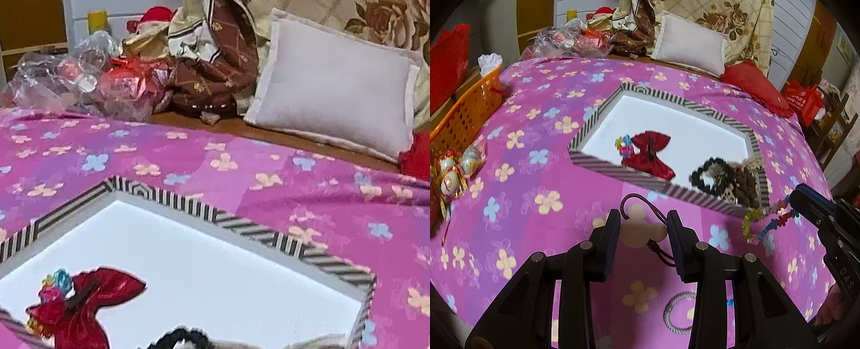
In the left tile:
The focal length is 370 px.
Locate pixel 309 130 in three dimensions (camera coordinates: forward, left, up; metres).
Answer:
(0.866, -0.222, 0.110)

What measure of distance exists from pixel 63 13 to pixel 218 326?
126.0 centimetres

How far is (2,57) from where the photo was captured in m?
1.318

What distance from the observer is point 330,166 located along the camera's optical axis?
2.040 ft

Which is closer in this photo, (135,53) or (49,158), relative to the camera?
(49,158)

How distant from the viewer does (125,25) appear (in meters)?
1.172

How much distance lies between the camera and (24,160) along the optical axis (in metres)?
0.597

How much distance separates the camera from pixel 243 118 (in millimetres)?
957

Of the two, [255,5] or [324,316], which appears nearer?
[324,316]

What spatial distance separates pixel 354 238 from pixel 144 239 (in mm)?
260

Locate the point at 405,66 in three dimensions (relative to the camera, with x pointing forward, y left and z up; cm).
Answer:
(91.3, -52.6, 33.1)

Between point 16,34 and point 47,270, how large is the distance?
1.274m

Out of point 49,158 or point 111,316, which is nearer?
point 111,316

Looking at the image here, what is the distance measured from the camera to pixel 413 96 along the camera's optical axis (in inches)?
35.26

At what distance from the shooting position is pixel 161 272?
35.5cm

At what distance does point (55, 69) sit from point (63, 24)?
0.371 m

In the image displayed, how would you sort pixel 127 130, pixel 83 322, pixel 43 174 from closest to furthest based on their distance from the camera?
1. pixel 83 322
2. pixel 43 174
3. pixel 127 130

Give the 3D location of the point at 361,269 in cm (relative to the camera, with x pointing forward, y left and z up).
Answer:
(33.0, -14.1, -8.0)

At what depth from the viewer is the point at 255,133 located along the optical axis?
869 millimetres

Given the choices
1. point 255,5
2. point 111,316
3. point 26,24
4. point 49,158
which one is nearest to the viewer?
point 111,316

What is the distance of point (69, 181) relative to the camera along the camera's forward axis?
53.1 cm

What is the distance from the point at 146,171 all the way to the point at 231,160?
0.138 m

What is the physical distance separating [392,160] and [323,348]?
681 mm
